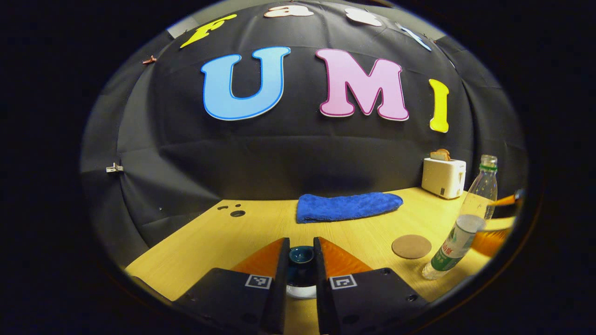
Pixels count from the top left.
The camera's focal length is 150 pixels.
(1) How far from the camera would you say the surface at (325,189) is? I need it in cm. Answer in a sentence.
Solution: The surface at (325,189) has a depth from the camera of 55.1 centimeters.
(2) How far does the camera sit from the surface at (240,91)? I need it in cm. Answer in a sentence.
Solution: Looking through the camera, the surface at (240,91) is about 40.6 centimeters away.
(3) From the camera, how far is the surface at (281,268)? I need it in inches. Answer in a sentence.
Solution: The surface at (281,268) lies at roughly 3.3 inches from the camera.
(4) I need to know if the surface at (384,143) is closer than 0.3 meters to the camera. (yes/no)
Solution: No.
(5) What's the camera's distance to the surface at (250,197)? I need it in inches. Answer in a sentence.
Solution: Looking through the camera, the surface at (250,197) is about 23.4 inches away.
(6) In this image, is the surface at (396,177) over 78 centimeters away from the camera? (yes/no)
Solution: No.
